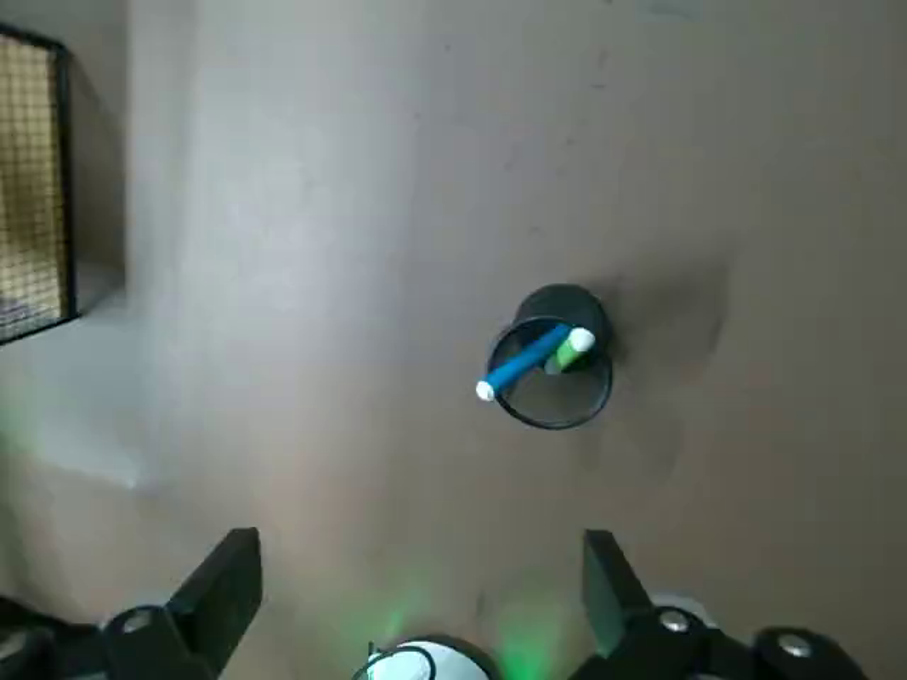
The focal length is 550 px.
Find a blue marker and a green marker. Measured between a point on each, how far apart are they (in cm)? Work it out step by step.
Blue marker: pixel (546, 346), depth ≈ 37.9 cm
Green marker: pixel (581, 339), depth ≈ 35.6 cm
Difference across the image ≈ 2.0 cm
Depth difference = 37.9 - 35.6 = 2.3 cm
Total distance = sqrt(difference across the image^2 + depth difference^2) = sqrt(2.0^2 + 2.3^2) = 3.0 cm
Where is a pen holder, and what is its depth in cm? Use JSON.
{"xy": [564, 404], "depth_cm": 44.8}
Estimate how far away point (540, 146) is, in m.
0.429
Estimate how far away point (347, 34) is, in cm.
44.1
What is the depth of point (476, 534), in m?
0.585
